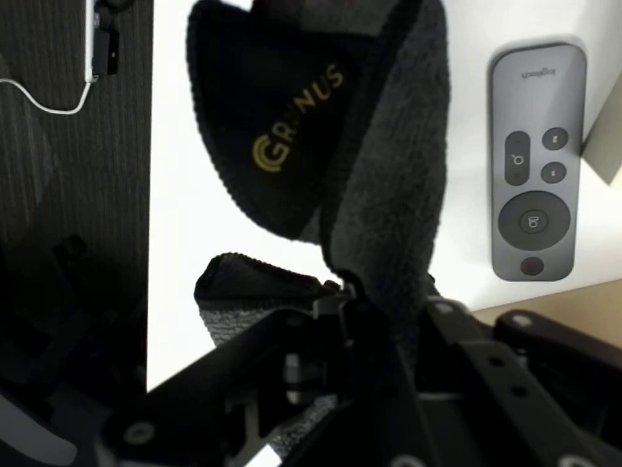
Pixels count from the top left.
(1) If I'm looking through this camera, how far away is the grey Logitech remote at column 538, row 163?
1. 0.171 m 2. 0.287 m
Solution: 2
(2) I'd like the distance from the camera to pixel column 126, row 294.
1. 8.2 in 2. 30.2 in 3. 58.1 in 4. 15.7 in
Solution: 3
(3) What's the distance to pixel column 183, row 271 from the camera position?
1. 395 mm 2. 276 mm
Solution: 1
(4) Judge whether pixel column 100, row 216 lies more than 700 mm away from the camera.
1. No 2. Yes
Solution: 2
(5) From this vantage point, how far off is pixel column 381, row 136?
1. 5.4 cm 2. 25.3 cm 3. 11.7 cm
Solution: 3
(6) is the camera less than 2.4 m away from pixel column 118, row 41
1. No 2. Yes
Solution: 2
